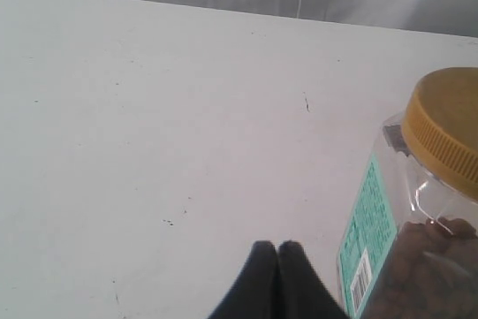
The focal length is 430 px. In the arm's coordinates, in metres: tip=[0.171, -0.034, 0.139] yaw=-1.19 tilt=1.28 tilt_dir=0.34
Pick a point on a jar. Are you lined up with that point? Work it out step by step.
Jar: at (450, 221)
Going straight down, the gripper lands: below the picture
Error right in the picture ~ 0.076 m
Error up in the picture ~ 0.052 m
Picture right, in the arm's axes = (cos(yaw), sin(yaw)) = (cos(-1.19), sin(-1.19)) = (0.372, -0.928)
Picture up, in the arm's axes = (-sin(yaw), cos(yaw)) = (0.928, 0.372)
Move = error right * picture right + error up * picture up = 0.076 * (0.372, -0.928) + 0.052 * (0.928, 0.372) = (0.077, -0.051) m
Goal = tip + move = (0.171, -0.034) + (0.077, -0.051) = (0.248, -0.085) m
Distance to move = sqrt(0.077**2 + (-0.051)**2) = 0.092 m
Lined up (within 0.02 m)? 0.092 >= 0.02, so no
